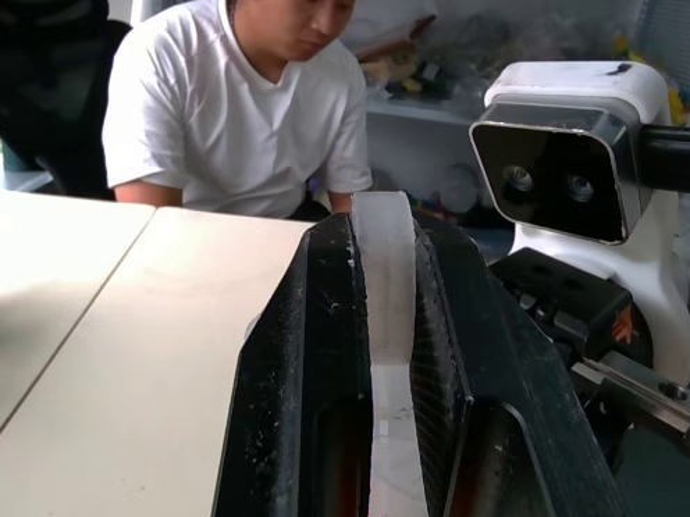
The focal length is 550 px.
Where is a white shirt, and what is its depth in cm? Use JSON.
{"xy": [198, 125], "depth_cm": 87.5}
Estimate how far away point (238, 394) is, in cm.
6.2
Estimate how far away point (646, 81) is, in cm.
13.5
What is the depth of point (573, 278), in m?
0.156
